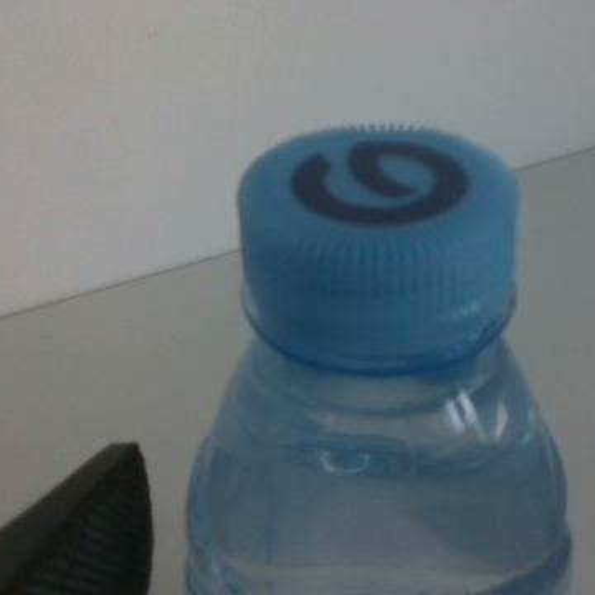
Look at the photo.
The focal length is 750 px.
(1) Tell me the distance from the camera to the bottle at 377,215.
Solution: 0.370 metres
(2) hand lined up w/ the bottle at 377,215 to within 0.01 metres?
Solution: no
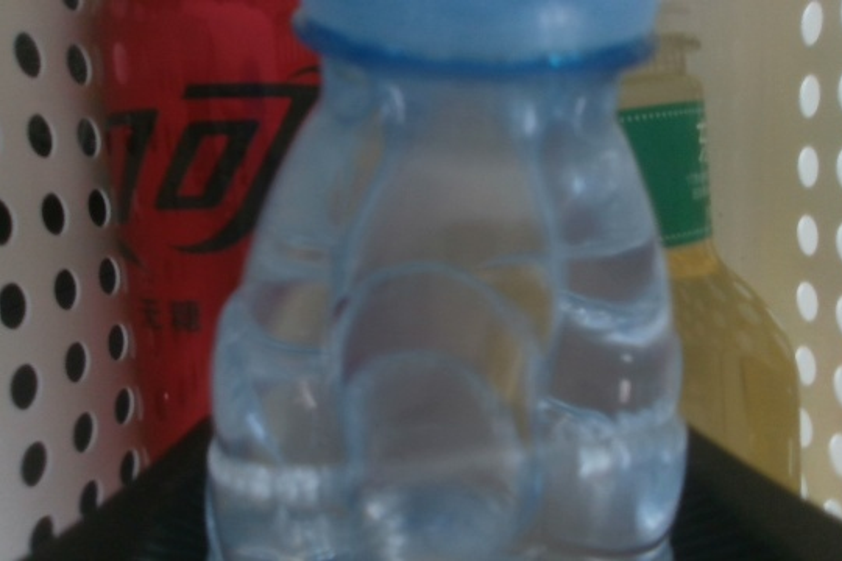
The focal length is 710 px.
(3) Tell me the distance from the camera to the green label at 668,175.
Solution: 0.183 metres
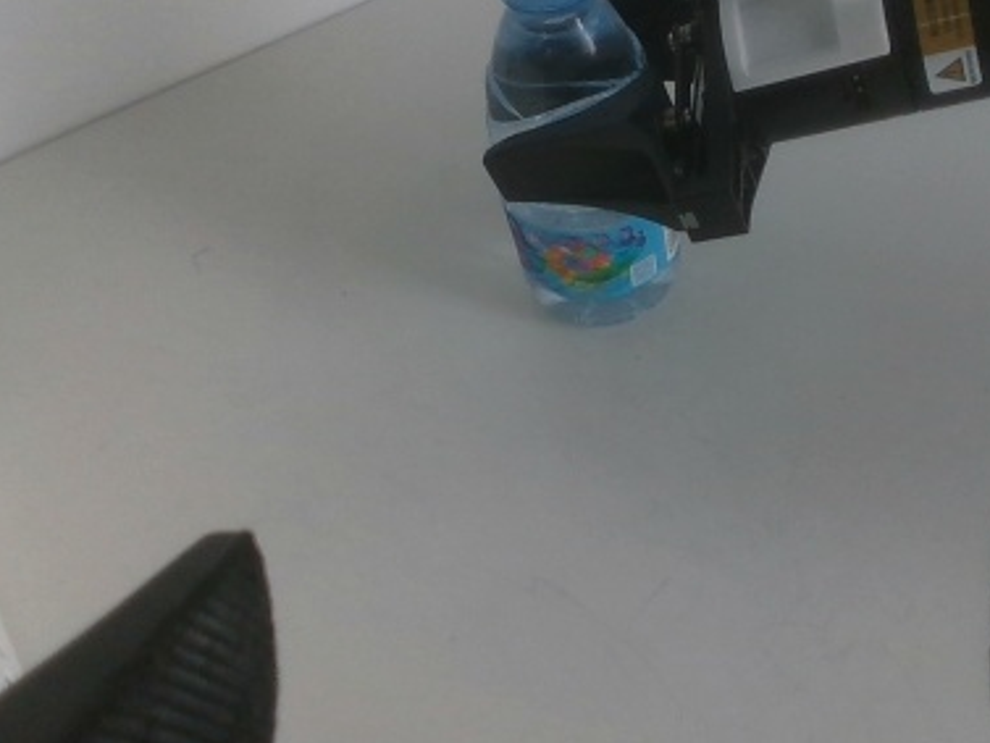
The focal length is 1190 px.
(4) Tell me the distance from the camera to the bottle at 594,263.
Solution: 0.430 metres
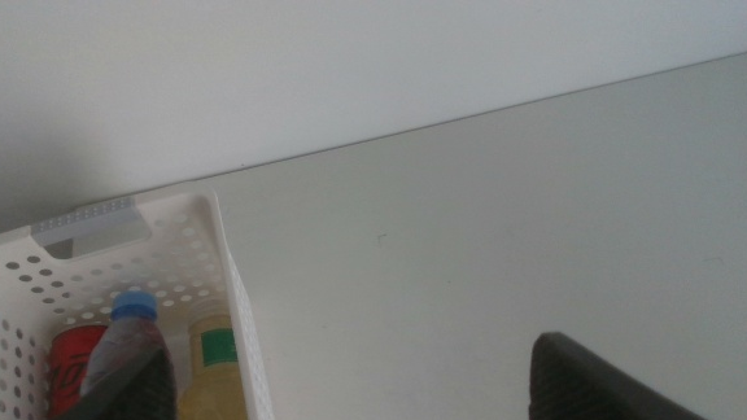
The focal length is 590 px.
(5) Tell me the distance from the camera to the yellow tea bottle at 215,388.
Solution: 0.403 metres
